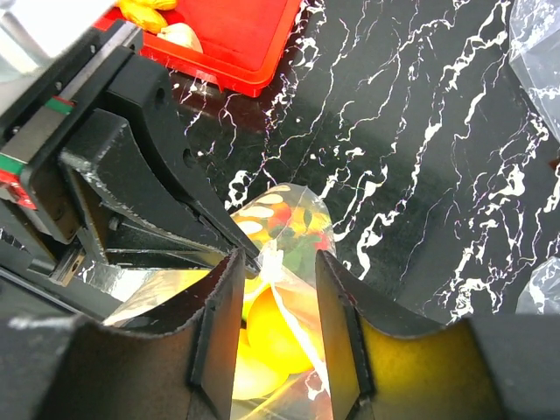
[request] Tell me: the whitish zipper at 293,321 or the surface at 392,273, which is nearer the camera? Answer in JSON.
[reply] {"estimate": "whitish zipper at 293,321"}
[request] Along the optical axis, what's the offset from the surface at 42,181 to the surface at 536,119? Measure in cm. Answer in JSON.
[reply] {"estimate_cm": 34.2}
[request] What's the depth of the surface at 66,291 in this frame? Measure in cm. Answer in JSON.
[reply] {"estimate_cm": 39.4}
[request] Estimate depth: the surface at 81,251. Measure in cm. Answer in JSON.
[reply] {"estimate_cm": 16.4}
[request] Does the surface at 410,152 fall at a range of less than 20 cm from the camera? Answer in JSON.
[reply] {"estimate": false}
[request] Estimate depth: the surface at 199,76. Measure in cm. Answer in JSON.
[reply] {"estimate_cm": 40.9}
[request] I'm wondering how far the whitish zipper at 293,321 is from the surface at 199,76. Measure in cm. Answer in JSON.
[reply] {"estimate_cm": 33.9}
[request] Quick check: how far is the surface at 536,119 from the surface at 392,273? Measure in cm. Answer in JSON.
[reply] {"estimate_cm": 27.7}
